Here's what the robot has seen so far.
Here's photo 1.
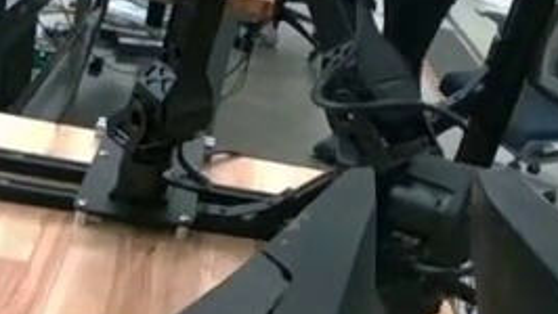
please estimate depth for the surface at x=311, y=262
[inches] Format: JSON {"result_in": 3.0}
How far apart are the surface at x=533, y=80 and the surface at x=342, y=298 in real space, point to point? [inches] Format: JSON {"result_in": 118.6}
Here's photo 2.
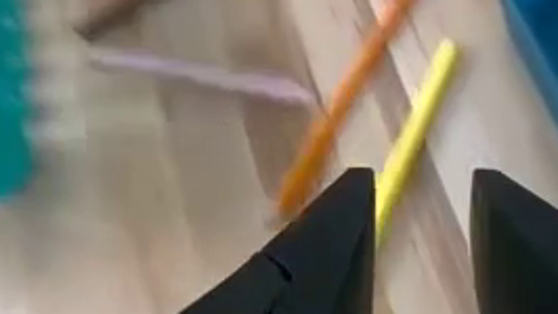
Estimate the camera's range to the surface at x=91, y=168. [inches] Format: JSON {"result_in": 15.4}
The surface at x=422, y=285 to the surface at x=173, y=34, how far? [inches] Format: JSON {"result_in": 8.0}
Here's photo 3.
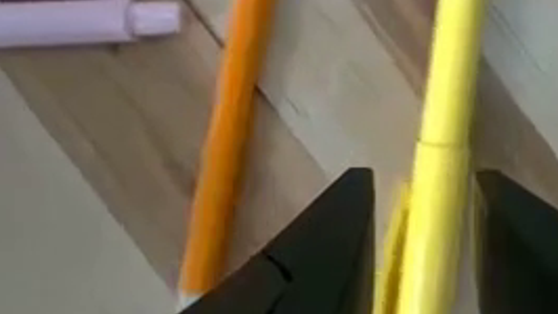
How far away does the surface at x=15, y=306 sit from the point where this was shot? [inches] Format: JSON {"result_in": 6.4}
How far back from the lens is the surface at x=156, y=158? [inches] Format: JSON {"result_in": 6.1}
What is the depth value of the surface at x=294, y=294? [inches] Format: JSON {"result_in": 2.7}
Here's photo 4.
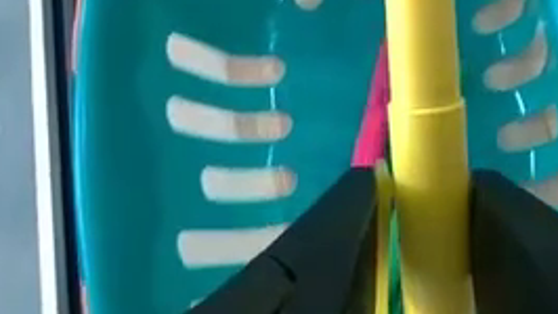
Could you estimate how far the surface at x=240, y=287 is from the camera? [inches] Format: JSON {"result_in": 2.8}
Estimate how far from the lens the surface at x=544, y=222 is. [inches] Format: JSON {"result_in": 3.2}
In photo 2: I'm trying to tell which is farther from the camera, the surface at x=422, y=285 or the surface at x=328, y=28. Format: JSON {"result": "surface at x=328, y=28"}
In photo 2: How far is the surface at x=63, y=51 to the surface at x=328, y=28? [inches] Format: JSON {"result_in": 6.4}
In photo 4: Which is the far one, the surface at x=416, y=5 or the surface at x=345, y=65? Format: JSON {"result": "surface at x=345, y=65"}
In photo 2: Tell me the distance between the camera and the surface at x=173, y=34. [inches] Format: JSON {"result_in": 15.9}
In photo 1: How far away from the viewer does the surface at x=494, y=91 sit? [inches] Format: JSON {"result_in": 28.1}
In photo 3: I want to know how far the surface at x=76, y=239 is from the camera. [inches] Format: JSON {"result_in": 6.3}
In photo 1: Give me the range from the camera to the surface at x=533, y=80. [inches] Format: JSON {"result_in": 112.2}
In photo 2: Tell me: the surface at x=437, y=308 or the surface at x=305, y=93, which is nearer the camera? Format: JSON {"result": "surface at x=437, y=308"}
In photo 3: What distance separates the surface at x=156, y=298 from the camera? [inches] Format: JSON {"result_in": 6.2}
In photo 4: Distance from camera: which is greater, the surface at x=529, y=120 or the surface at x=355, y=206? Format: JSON {"result": "surface at x=529, y=120"}
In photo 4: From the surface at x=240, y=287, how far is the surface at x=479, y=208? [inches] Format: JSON {"result_in": 1.4}
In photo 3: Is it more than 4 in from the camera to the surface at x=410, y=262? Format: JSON {"result": true}
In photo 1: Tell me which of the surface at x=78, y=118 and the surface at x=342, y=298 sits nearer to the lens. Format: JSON {"result": "surface at x=342, y=298"}
